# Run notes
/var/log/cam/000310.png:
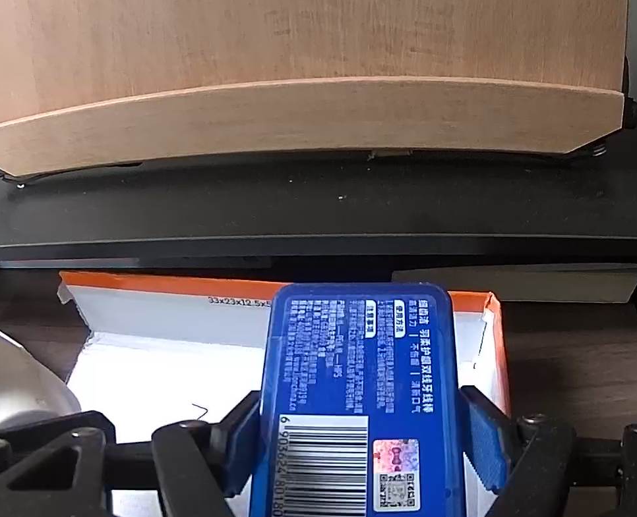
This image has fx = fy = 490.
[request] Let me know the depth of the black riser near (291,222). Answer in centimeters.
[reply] 21.6 cm
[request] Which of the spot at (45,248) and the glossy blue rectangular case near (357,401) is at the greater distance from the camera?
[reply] The spot at (45,248)
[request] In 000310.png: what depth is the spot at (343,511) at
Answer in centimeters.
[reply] 10.3 cm
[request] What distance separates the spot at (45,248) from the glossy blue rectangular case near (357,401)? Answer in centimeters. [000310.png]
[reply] 19.2 cm
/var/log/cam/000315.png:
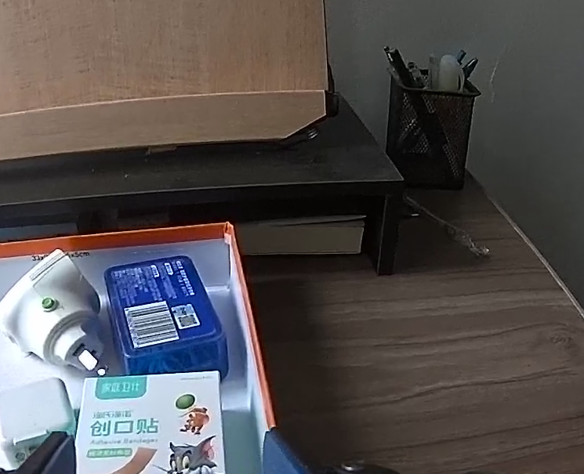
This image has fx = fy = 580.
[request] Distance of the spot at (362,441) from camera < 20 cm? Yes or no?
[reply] No
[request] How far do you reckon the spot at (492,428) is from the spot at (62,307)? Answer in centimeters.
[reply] 25.3 cm
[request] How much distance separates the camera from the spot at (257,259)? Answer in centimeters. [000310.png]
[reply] 23.9 cm
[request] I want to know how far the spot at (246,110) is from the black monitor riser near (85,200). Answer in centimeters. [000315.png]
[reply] 12.9 cm
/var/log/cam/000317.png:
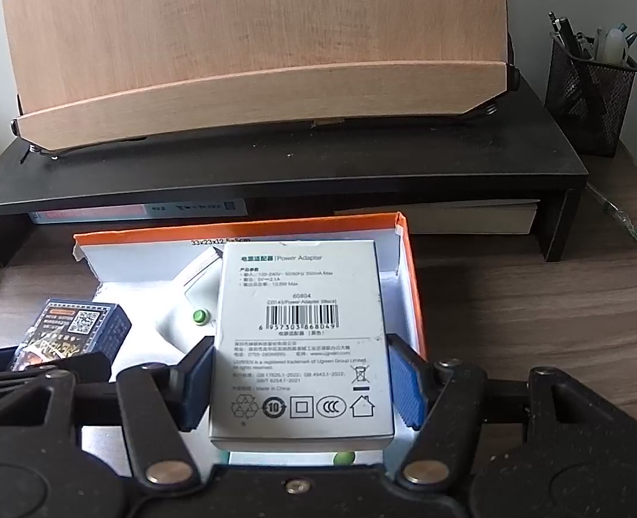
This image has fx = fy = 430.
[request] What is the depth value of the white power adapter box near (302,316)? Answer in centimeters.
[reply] 13.5 cm
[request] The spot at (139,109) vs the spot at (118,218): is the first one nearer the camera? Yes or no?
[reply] Yes
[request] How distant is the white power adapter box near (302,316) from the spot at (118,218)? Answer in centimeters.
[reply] 28.8 cm
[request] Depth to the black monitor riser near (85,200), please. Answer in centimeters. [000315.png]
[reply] 36.3 cm
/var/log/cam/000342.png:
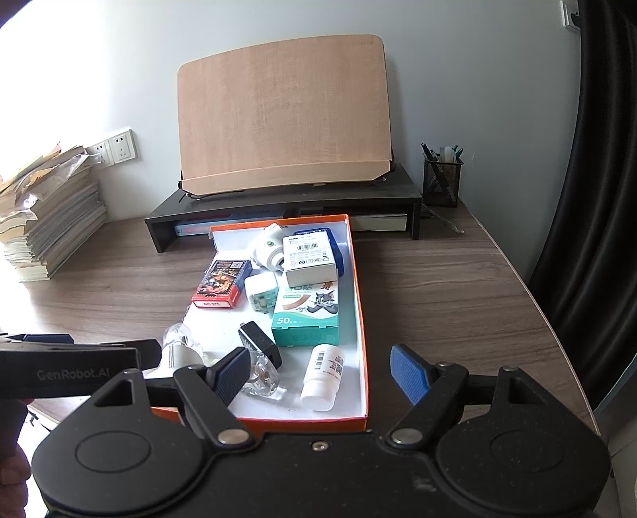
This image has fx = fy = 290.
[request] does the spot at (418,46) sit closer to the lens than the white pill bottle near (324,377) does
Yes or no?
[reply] No
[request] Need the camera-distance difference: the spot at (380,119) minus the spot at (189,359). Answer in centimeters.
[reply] 18.6 cm
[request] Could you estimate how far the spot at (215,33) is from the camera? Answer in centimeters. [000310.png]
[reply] 22.9 cm
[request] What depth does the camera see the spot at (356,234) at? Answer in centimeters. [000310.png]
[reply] 20.7 cm
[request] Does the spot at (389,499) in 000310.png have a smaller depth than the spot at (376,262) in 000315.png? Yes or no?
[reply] Yes
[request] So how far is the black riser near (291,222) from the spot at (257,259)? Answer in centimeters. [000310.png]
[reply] 3.3 cm
